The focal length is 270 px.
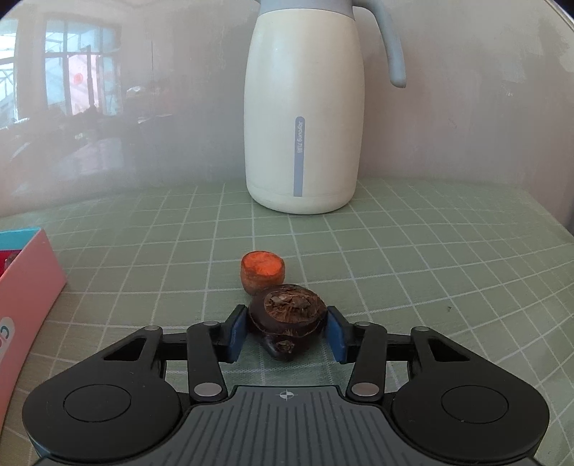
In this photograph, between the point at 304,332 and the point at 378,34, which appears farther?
the point at 378,34

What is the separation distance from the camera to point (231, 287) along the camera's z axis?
188 mm

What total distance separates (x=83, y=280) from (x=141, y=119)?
0.793 feet

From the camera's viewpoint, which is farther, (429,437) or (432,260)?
(432,260)

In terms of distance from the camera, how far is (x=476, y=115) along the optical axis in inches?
13.13

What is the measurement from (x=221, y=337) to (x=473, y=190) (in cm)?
44.2

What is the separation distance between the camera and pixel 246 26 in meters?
0.252

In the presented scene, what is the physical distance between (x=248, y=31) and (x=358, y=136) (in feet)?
0.669

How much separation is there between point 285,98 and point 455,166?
345 mm

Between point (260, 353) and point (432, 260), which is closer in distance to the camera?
point (260, 353)

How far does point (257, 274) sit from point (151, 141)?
0.950 feet

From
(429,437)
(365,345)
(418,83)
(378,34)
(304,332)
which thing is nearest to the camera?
(429,437)

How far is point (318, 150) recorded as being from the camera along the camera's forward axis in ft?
0.761

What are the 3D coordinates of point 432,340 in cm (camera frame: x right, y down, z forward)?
(5.3, 3.3, 8.2)

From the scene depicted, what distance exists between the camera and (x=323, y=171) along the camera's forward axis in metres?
0.245

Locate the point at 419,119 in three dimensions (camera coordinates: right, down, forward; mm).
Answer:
(203, -197, 338)

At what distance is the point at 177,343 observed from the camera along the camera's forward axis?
88mm

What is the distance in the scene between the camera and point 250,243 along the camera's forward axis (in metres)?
0.232

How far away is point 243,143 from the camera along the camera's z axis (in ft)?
1.130

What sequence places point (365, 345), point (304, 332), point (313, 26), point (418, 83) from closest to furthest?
1. point (365, 345)
2. point (304, 332)
3. point (313, 26)
4. point (418, 83)

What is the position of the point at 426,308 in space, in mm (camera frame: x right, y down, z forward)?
(100, 43, 170)

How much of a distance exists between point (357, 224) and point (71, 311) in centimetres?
27.1

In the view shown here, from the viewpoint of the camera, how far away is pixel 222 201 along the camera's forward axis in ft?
0.987
